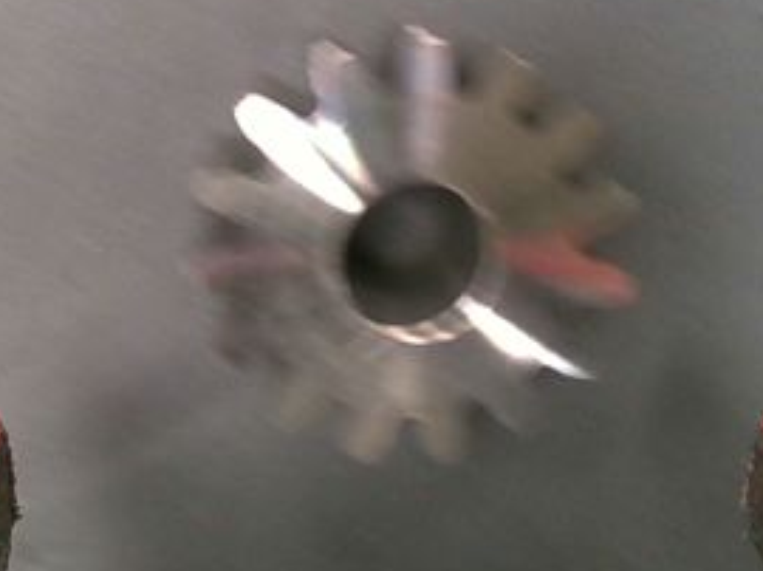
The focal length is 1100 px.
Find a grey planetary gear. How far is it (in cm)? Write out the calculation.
Location: (397, 261)
Endpoints: (241, 364), (583, 114)
Apparent span = sqrt((583 - 241)^2 + (364 - 114)^2) = 424 px
Real span: about 4.1 cm
Depth = focal length * real span / apparent span = 1100 * 4.1 / 424 = 10.6 cm
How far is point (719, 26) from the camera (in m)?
0.12
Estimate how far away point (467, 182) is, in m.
0.10
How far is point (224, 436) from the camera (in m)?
0.13
